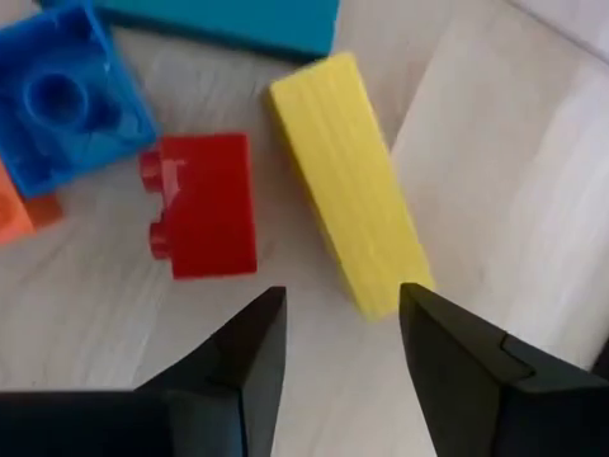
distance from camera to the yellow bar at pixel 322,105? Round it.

approx. 4 inches

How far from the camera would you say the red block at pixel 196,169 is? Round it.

approx. 3 inches

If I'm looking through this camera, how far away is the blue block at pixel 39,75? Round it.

approx. 3 inches

